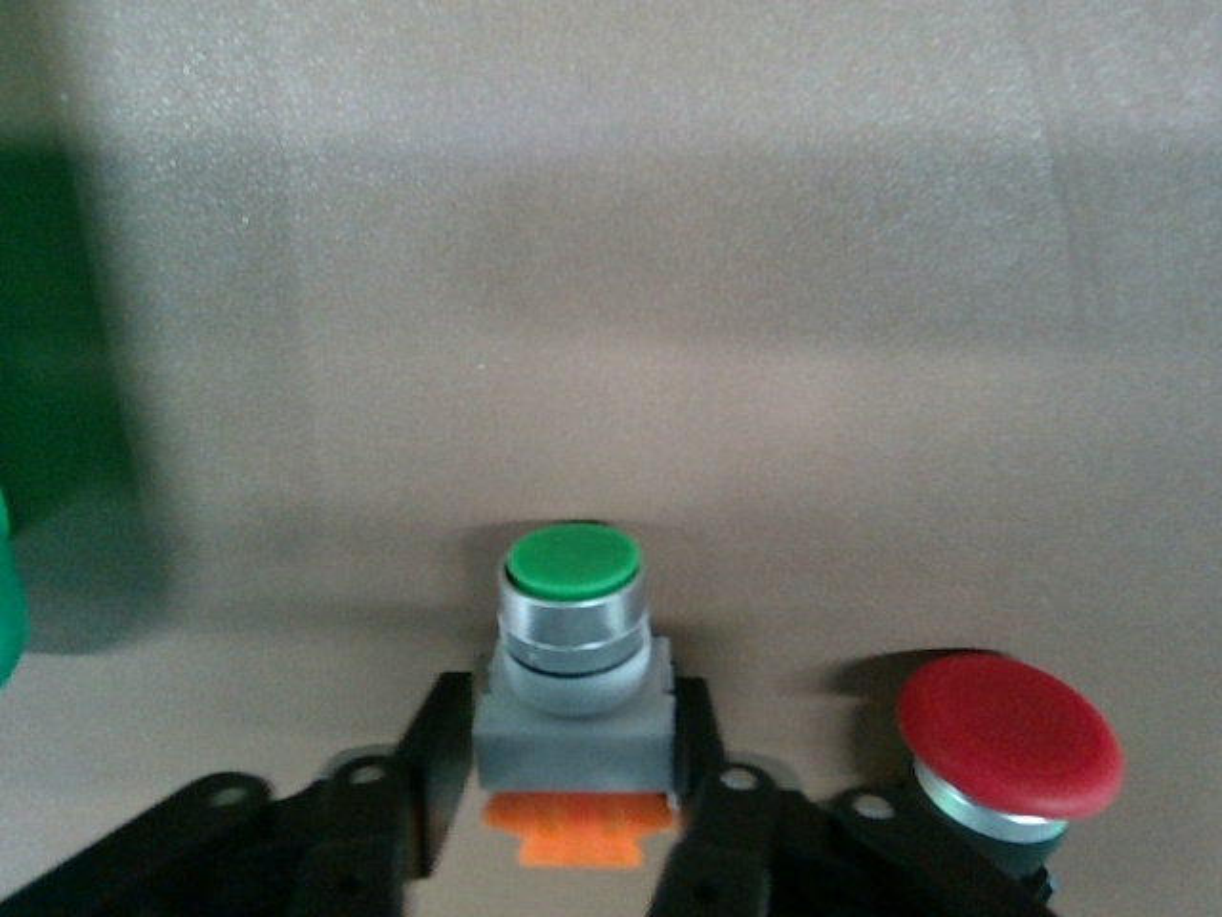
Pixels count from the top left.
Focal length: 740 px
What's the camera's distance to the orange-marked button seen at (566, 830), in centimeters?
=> 13.5 cm
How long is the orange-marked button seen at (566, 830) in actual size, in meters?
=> 0.030 m
